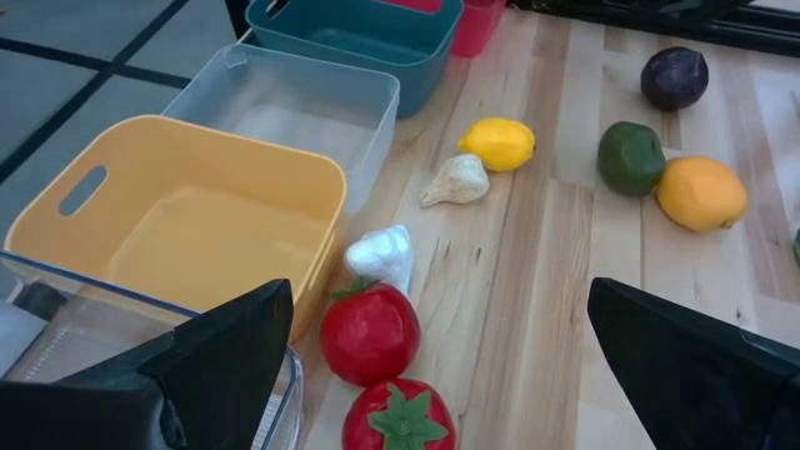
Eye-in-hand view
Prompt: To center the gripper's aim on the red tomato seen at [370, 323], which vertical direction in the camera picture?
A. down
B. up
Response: A

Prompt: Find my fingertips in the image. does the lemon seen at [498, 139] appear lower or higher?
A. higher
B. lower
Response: A

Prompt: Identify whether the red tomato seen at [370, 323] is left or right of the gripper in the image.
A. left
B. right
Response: A

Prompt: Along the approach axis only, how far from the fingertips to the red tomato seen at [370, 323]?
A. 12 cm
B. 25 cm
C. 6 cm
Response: A

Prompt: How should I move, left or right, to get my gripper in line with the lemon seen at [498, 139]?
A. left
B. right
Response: B

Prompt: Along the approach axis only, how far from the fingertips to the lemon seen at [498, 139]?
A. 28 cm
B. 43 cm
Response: A

